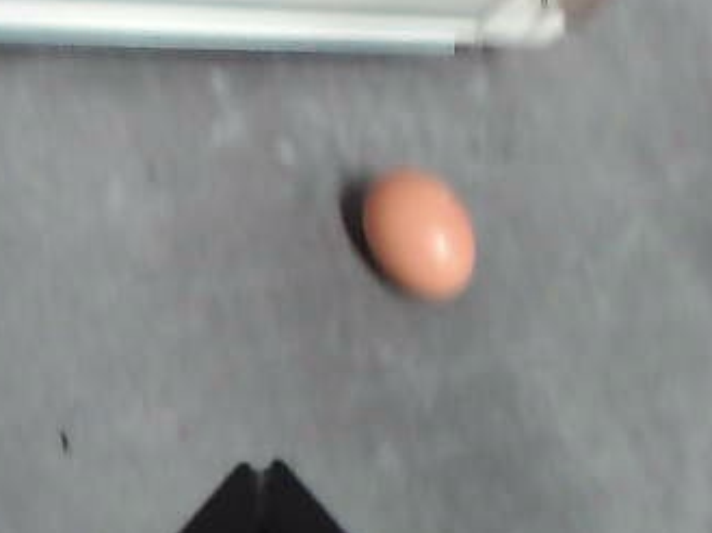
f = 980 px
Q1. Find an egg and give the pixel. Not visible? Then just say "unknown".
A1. (420, 235)

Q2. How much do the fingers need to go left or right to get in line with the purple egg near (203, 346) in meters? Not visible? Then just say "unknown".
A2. unknown

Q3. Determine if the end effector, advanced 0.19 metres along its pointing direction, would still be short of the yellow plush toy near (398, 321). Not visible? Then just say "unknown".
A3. unknown

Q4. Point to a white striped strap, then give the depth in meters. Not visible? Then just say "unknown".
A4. unknown

